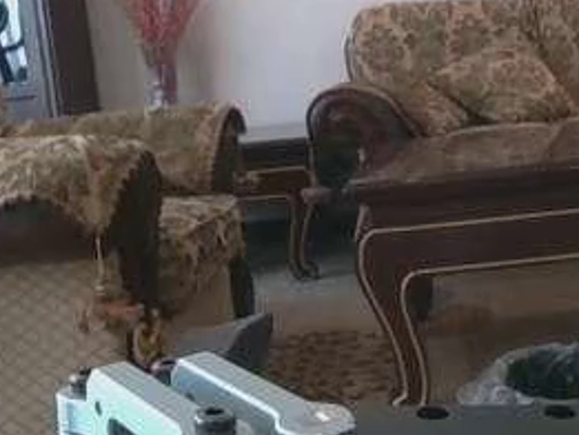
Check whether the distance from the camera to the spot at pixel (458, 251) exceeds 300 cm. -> No.
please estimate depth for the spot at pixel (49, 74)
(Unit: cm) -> ~357.9 cm.
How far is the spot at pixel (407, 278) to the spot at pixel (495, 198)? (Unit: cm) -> ~24.2 cm.
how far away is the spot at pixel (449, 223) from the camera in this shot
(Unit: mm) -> ~1745 mm.
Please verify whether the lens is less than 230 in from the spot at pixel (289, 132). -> Yes.
